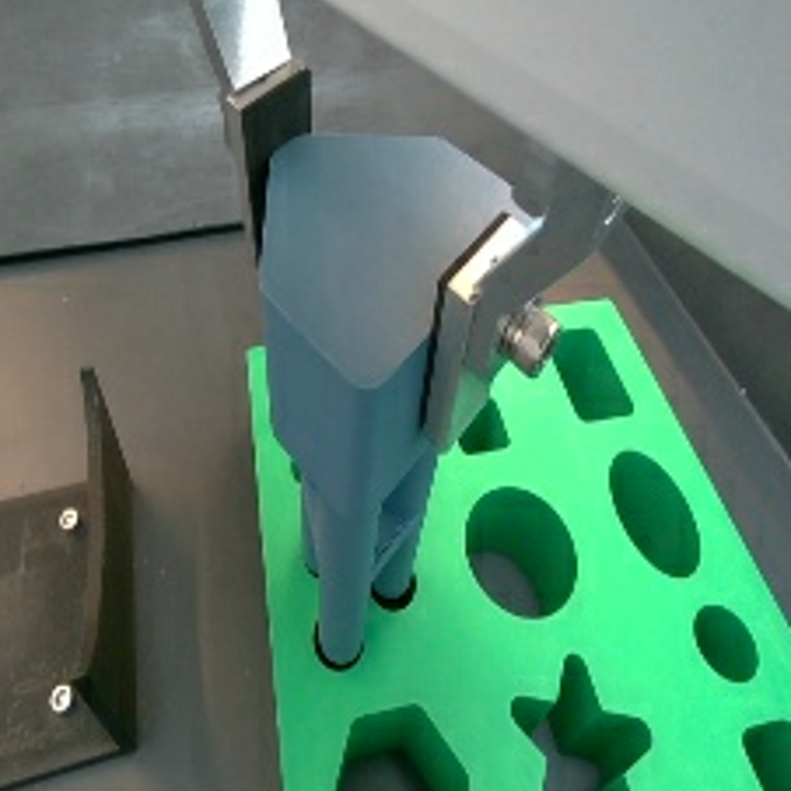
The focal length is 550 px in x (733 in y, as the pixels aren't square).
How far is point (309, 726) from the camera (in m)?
0.22
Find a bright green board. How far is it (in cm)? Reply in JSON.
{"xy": [684, 712], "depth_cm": 22.4}
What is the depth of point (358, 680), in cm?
22.6
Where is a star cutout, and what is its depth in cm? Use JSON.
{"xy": [589, 750], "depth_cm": 25.0}
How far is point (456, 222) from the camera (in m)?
0.13
